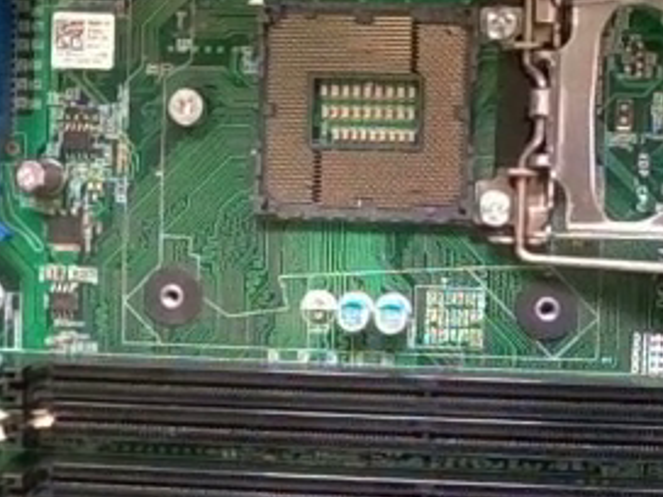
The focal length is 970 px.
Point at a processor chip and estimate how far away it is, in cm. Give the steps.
Pixel: (364, 123)
Edges: (363, 220), (368, 8)
Apparent size = sqrt((368 - 363)**2 + (220 - 8)**2) = 212 px
Real size ~ 4.2 cm
Depth = focal length * real size / apparent size = 970 * 4.2 / 212 = 19.2 cm
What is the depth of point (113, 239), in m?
0.196
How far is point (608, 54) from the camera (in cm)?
18.8
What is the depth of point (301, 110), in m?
0.192
